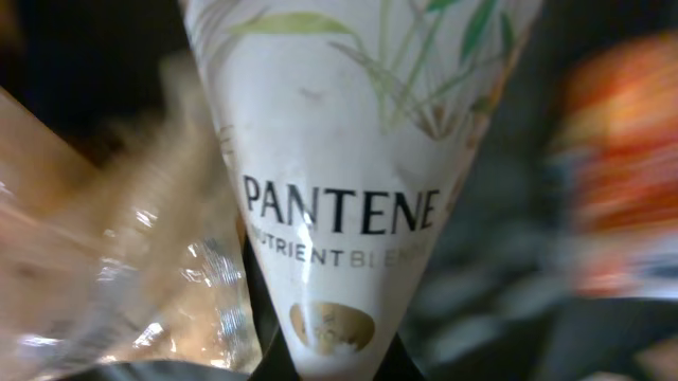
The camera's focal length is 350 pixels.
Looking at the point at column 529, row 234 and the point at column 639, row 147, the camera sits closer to the point at column 639, row 147.
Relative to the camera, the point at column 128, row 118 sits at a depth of 14 cm.
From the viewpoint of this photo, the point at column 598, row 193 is 11 cm away.
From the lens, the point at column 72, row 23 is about 14 cm away.
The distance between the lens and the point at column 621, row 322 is 12 cm.
